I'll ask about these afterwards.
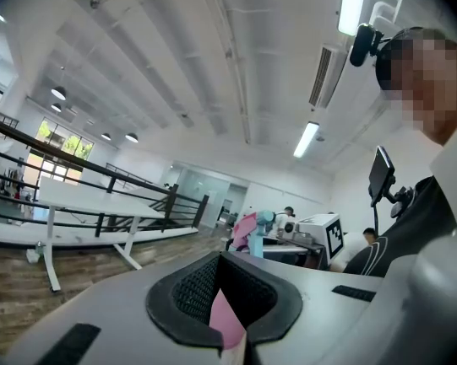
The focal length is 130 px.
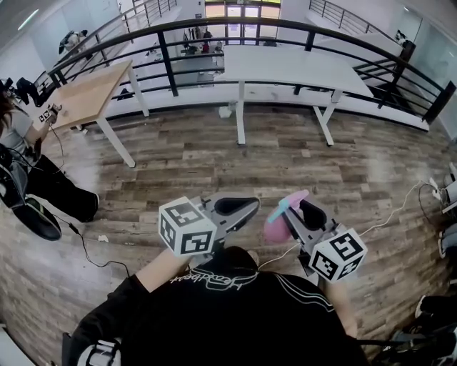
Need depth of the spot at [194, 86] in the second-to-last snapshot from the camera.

~9.3 feet

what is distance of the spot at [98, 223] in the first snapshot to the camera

~3.7 feet

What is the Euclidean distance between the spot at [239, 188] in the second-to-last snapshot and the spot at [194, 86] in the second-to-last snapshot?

~15.8 feet

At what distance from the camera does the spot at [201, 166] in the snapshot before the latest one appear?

~15.7 feet

